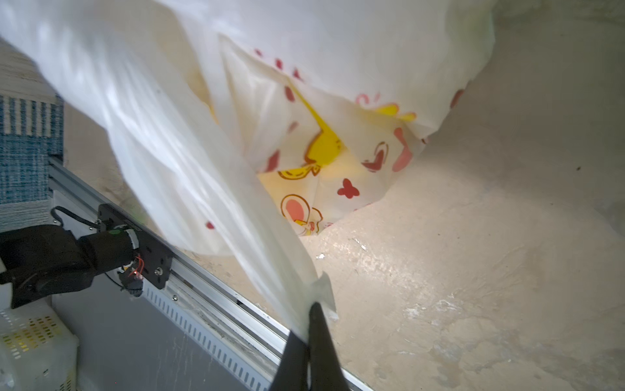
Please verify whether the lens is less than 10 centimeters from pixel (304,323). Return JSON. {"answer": true}
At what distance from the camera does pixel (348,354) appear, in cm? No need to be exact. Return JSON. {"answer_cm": 26}
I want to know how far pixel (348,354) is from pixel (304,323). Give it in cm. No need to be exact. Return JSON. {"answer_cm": 23}
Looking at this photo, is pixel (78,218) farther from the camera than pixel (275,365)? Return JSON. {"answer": true}
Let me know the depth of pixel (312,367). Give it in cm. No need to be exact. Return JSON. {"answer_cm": 6}
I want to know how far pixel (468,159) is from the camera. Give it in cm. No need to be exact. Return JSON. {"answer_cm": 19}
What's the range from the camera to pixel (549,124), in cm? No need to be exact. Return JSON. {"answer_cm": 17}
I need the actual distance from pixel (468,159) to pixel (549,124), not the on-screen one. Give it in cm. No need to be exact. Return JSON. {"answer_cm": 6}
